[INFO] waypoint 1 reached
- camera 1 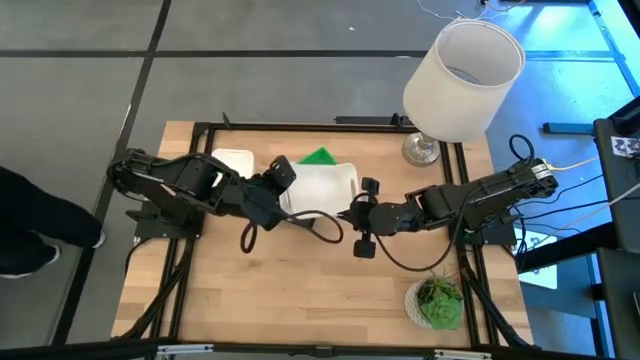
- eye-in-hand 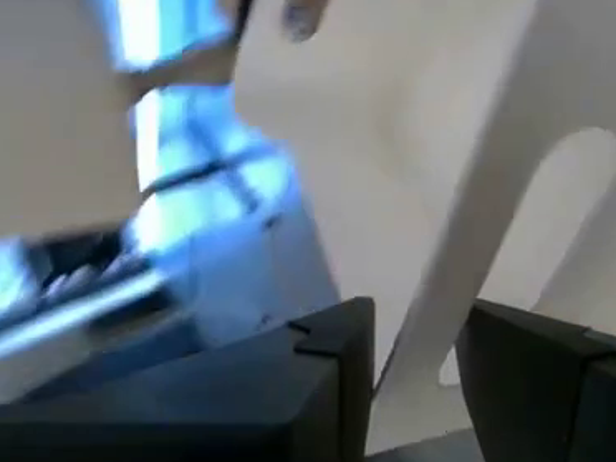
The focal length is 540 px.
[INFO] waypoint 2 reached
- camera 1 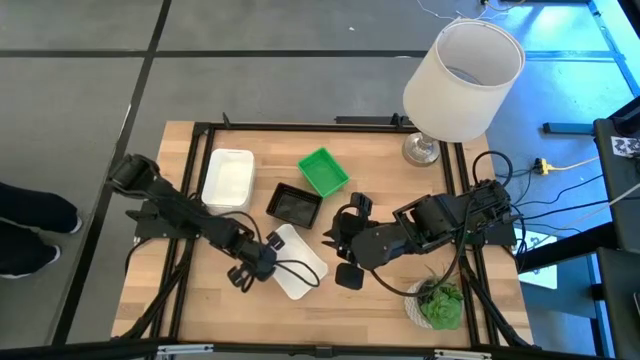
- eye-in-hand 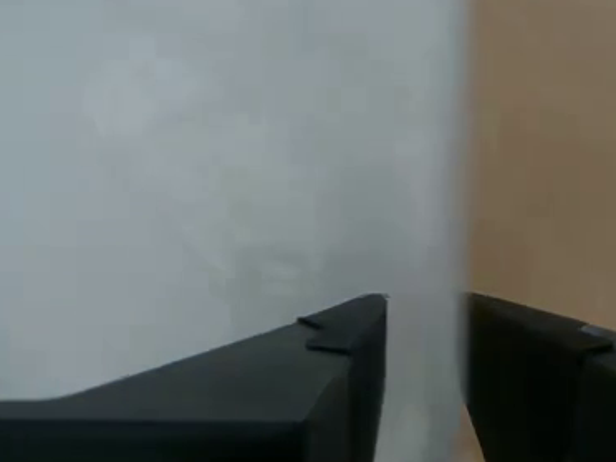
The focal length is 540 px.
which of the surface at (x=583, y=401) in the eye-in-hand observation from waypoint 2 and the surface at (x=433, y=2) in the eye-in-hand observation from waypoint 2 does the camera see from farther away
the surface at (x=433, y=2) in the eye-in-hand observation from waypoint 2
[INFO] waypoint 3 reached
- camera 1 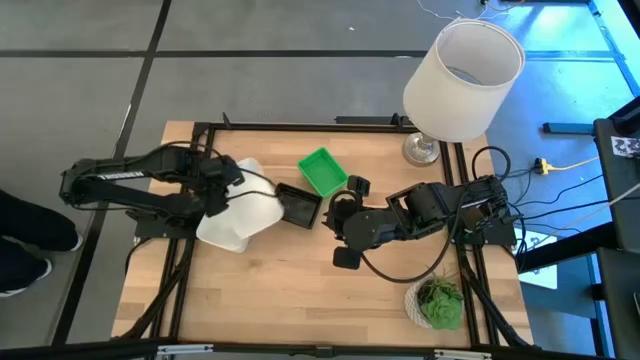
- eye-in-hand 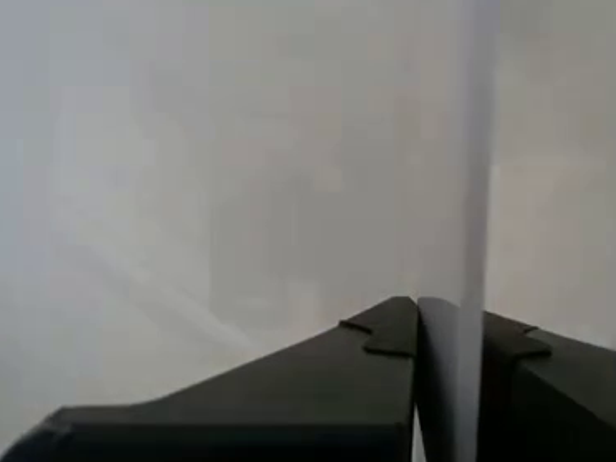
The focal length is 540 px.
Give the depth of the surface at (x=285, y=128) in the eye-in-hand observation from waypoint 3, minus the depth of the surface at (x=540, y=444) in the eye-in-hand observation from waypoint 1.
11.6 cm
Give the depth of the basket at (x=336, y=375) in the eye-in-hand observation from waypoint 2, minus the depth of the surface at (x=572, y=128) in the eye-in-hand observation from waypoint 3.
-15.7 cm
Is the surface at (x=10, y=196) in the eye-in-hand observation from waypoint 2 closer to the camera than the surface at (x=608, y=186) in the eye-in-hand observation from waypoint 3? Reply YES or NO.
YES
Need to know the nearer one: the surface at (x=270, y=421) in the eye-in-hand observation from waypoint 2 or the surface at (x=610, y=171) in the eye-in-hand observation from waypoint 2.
the surface at (x=270, y=421) in the eye-in-hand observation from waypoint 2
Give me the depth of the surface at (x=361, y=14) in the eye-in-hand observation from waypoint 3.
approximately 17.2 cm
